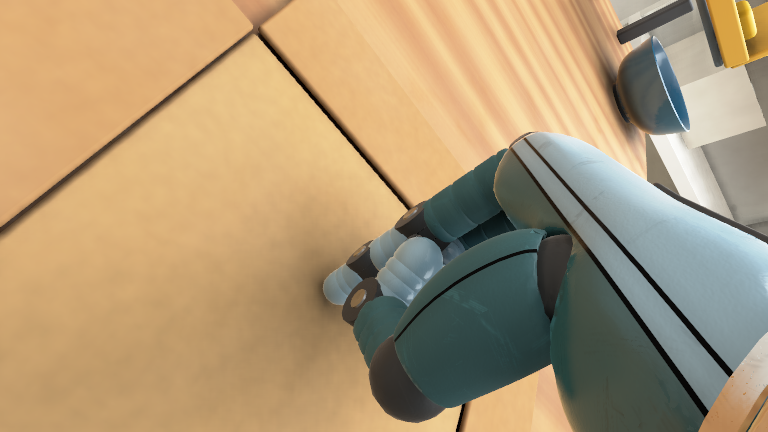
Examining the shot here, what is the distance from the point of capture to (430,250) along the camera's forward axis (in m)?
0.122

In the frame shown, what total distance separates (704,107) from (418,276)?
250.5 cm

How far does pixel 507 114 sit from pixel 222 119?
0.219 metres

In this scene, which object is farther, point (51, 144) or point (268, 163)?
point (268, 163)

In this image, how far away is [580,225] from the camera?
0.078 m

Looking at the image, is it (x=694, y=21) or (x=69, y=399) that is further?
(x=694, y=21)

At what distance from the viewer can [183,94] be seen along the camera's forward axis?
0.136m

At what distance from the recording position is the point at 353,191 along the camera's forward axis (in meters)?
0.177

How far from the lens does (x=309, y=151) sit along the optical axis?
16.6cm

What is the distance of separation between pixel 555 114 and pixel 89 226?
14.05 inches

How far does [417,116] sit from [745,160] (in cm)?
326.8

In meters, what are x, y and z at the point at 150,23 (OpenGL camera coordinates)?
(-0.068, 0.056, -0.131)

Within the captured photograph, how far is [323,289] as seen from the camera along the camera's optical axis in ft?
0.489

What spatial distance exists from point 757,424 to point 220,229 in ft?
0.405

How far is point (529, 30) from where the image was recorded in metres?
0.389

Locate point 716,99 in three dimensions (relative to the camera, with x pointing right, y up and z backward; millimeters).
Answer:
(1499, 525, -2046)

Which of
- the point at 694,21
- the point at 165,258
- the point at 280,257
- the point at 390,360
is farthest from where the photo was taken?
the point at 694,21

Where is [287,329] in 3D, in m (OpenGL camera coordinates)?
(-0.030, -0.035, -0.140)

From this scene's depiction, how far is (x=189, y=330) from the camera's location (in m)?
0.119

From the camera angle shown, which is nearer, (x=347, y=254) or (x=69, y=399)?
(x=69, y=399)

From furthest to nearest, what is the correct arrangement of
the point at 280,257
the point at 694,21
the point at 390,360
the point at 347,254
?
the point at 694,21 → the point at 347,254 → the point at 280,257 → the point at 390,360

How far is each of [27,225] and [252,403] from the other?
0.070 metres

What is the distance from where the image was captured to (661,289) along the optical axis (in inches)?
2.38
